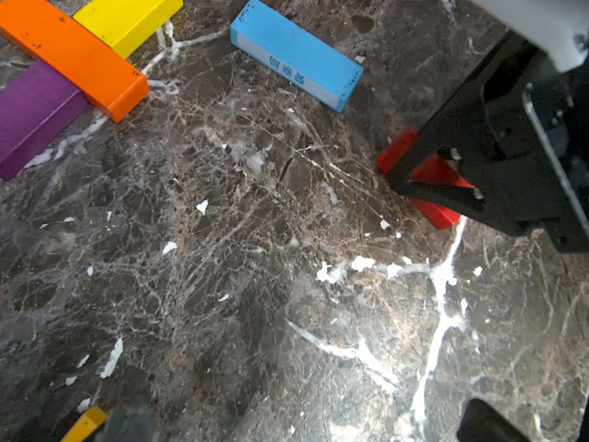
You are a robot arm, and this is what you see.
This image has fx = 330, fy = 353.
What's the overall length of the loose blue block? Give it in m. 0.087 meters
Checking: how far is the loose blue block from my camera right now? Give it in m. 0.212 meters
